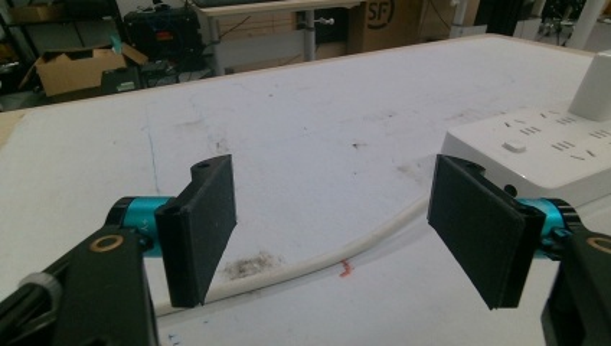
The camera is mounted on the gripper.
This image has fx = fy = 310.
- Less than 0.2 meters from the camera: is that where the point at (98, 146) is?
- no
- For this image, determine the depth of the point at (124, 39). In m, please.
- 2.395 meters
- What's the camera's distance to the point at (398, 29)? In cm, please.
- 256.5 centimeters
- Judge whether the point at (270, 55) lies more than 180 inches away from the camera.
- no
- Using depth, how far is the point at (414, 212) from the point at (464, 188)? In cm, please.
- 11.5 centimeters
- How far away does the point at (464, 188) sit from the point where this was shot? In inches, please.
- 3.7 inches
